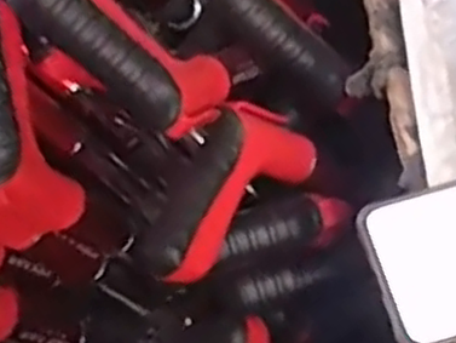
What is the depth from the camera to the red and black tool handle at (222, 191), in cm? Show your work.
Edge pixels: (284, 121), (158, 278)
Real size across the line of sight ≈ 11.8 cm
Size in pixels = sqrt((284 - 158)^2 + (278 - 121)^2) = 201 px
Focal length ≈ 840 px
Depth = focal length * real size / size in pixels = 840 * 11.8 / 201 = 49.3 cm
